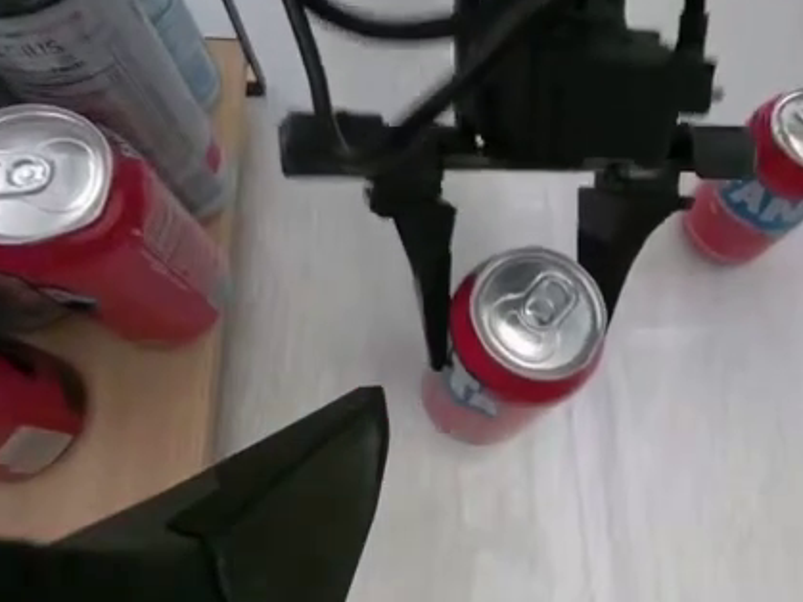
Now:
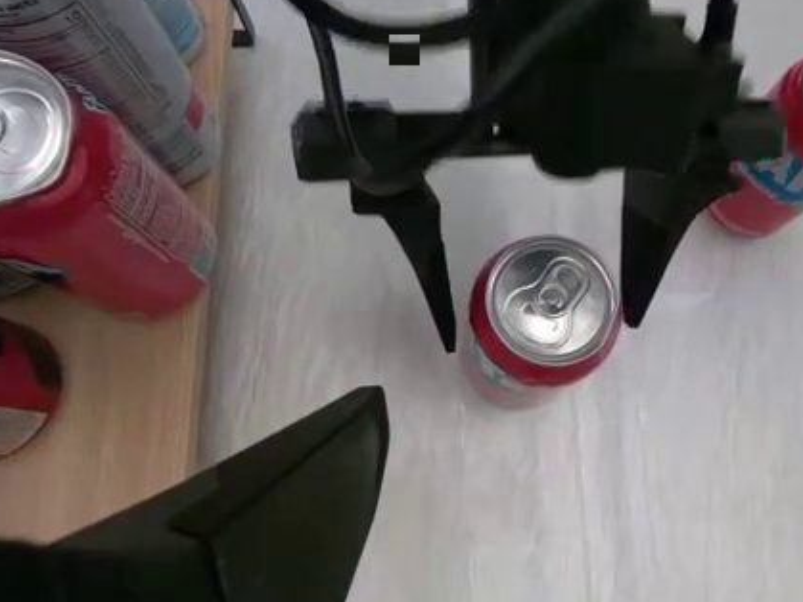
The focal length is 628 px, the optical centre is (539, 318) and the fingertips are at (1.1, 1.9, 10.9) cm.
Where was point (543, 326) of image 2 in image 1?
[529, 339]
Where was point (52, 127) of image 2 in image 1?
[94, 171]
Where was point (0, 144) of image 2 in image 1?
[49, 187]
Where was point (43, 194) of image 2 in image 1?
[84, 230]
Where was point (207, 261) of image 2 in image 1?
[222, 294]
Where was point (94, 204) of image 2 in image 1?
[128, 239]
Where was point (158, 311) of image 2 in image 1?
[177, 339]
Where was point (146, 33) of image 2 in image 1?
[173, 87]
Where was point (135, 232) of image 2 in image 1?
[161, 265]
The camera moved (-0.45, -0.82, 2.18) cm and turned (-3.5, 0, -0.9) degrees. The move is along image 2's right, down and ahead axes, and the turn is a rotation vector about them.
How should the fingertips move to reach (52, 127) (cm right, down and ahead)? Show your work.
In image 1: (94, 171)
Lens distortion: small
Without the rotation = (94, 171) rotated by (3.5, 0, 0.9) degrees = (89, 123)
Shift in x = 89 - 52 = 37 px
Pixels from centre = 89 - 539 = -450 px
Depth = (focal length × move right - pixels from centre × move ahead) / shift = (628 × (-0.45) - (-450) × 2.18) / 37 = (-282.6 - (-981)) / 37 = 698.4 / 37 = 18.9 cm
Right of the camera ≈ -14.9 cm
Down from the camera ≈ -5.8 cm
From the fingertips = (right, down, depth) - fingertips = (-14.9, -5.8, 18.9) - (1.1, 1.9, 10.9) = (-16.0, -7.7, 8.0) cm
Would closing now pinch that exact spot? no
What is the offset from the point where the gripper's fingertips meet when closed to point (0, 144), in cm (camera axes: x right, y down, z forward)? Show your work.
In image 1: (49, 187)
Lens distortion: small
Without the rotation = (49, 187) rotated by (3.5, 0, 0.9) degrees = (44, 139)
Shift in x = 44 - 0 = 44 px
Pixels from centre = 44 - 539 = -495 px
Depth = (focal length × move right - pixels from centre × move ahead) / shift = (628 × (-0.45) - (-495) × 2.18) / 44 = (-282.6 - (-1079.1)) / 44 = 796.5 / 44 = 18.1 cm
Right of the camera ≈ -15.7 cm
Down from the camera ≈ -5.1 cm
From the fingertips = (right, down, depth) - fingertips = (-15.7, -5.1, 18.1) - (1.1, 1.9, 10.9) = (-16.8, -7.0, 7.2) cm
Would closing now pinch that exact spot? no
